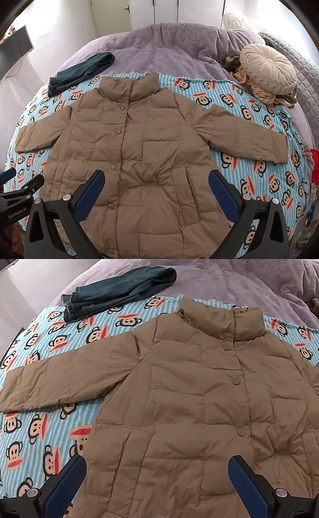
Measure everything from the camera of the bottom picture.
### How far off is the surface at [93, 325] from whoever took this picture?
Around 483 mm

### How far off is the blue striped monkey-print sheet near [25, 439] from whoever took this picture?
Around 311 mm

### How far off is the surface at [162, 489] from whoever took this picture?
Around 225 mm

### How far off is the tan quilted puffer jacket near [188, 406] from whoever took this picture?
Around 294 mm

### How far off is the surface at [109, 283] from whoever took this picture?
Around 587 mm

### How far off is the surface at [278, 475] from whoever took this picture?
Around 222 mm

